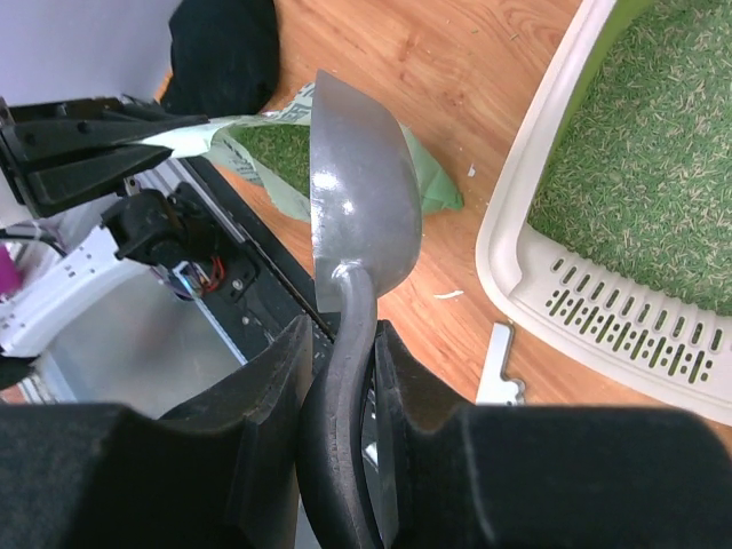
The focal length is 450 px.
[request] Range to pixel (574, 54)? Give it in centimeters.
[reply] 31.0 centimeters.
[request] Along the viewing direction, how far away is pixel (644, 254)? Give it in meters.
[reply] 0.405 meters.
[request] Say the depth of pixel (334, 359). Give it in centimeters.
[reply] 11.8 centimeters.
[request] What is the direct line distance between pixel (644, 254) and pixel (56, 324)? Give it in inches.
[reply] 25.8 inches.
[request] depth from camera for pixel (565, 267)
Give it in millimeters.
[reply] 366 millimeters.
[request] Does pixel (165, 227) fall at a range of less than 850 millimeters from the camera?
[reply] Yep.
